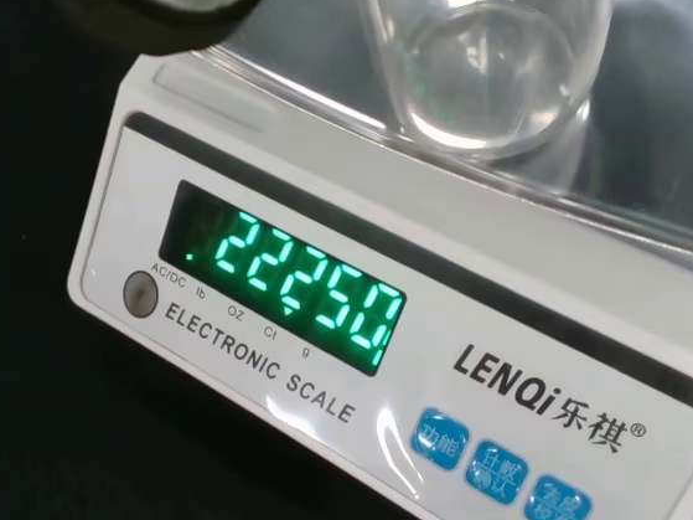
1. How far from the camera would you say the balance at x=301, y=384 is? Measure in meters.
About 0.211 m
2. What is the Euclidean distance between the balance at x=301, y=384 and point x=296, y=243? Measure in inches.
About 1.6 in
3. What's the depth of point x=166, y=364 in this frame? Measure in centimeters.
About 24.8 cm
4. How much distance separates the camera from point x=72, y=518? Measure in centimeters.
About 23.8 cm
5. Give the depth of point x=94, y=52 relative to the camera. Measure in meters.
About 0.297 m
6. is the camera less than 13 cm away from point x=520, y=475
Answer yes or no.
No
